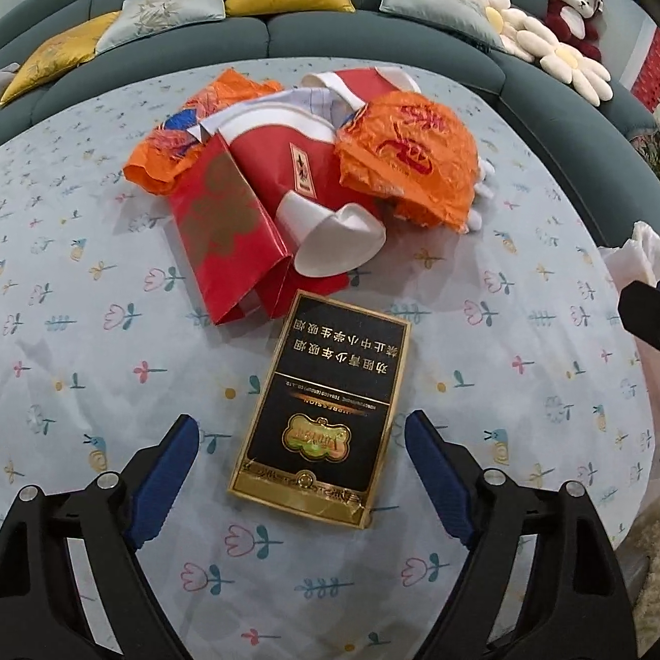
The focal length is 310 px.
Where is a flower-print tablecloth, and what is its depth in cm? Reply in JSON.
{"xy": [44, 355], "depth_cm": 13.5}
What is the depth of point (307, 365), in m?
0.125
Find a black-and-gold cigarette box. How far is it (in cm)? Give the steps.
Location: (324, 405)
Edges: (262, 392), (390, 429)
Size in pixels = √((390 − 262)² + (429 − 392)²) = 133 px
True size ≈ 5.2 cm
Distance = focal length × true size ÷ size in pixels = 310 × 5.2 ÷ 133 = 12.1 cm
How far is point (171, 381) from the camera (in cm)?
13.3
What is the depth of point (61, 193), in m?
0.191
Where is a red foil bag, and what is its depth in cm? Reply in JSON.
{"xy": [227, 233], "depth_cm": 12.7}
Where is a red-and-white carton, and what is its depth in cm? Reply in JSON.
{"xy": [298, 168], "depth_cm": 12.7}
